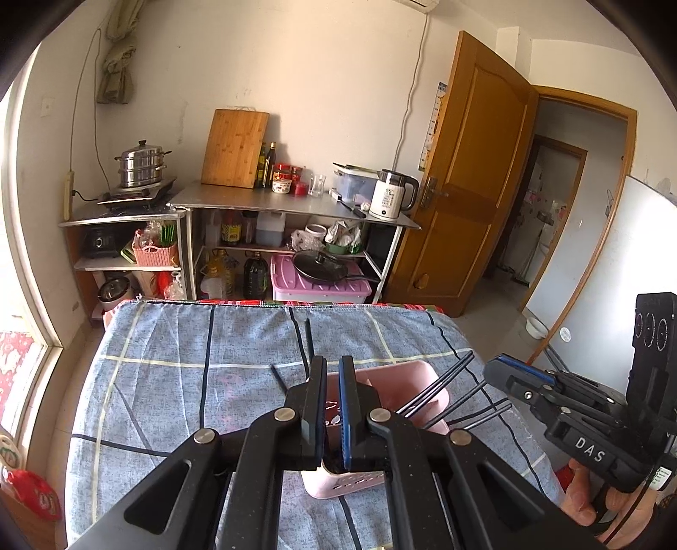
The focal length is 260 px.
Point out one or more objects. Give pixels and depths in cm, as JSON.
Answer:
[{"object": "blue checked tablecloth", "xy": [169, 360], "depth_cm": 35.1}, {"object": "wooden door", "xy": [466, 169], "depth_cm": 121.8}, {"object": "pink utensil basket", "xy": [396, 381], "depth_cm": 28.3}]

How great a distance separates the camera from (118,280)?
3.547 feet

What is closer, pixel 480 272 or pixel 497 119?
pixel 497 119

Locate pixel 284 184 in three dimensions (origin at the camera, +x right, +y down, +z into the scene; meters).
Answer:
(-0.263, -0.580, 1.244)

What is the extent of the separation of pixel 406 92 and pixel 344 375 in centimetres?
173.7

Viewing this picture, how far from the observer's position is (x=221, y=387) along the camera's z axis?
340mm

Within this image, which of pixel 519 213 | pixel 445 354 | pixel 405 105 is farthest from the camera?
pixel 519 213

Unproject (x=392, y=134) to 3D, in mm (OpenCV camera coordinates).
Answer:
(347, -995, 1354)

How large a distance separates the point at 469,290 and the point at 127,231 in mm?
2255

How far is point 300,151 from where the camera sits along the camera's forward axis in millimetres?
1301

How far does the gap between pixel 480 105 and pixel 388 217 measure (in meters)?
0.904

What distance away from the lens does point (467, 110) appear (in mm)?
1000

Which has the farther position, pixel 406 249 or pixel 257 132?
pixel 406 249

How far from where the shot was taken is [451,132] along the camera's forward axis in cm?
107.3

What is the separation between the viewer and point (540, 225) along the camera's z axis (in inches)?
110.67

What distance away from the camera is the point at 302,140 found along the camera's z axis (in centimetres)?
126.7

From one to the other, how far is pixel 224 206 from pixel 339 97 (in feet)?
2.983

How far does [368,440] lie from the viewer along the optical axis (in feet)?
0.229
